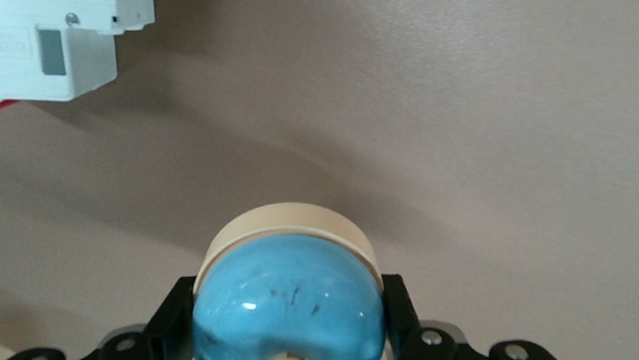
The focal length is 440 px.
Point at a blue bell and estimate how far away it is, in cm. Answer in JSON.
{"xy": [288, 316], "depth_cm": 11.6}
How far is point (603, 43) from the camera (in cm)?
17.5
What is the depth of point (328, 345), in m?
0.116
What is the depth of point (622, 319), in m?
0.217
